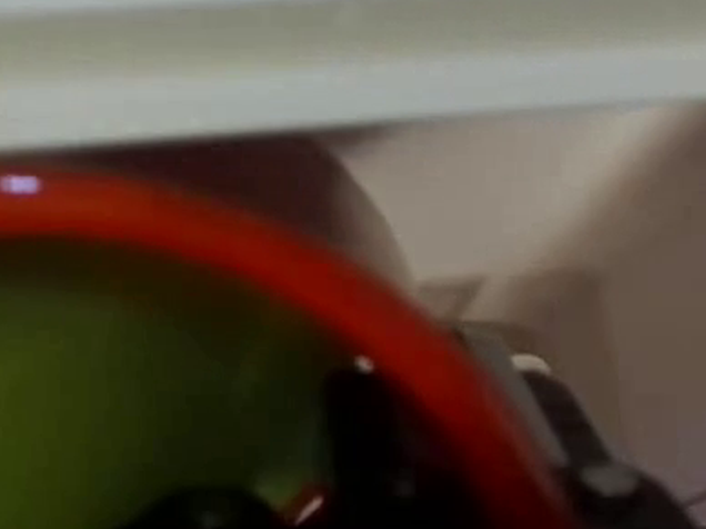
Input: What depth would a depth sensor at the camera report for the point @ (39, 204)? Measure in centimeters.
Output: 11.0
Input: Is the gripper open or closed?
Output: It can't be told from this photo, because no gripper fingers can be clearly made out.
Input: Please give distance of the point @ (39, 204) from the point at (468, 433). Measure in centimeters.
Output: 4.3
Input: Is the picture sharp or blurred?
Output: It is blurred.
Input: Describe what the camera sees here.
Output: A blurry close-up shows a curved, shiny red rim around a green area, with dark shapes near the bottom. A pale, whitish band runs across the top, and a rounded dark shape sits just under it. The background on the right is beige and brown, with some black and grey parts at the lower right.
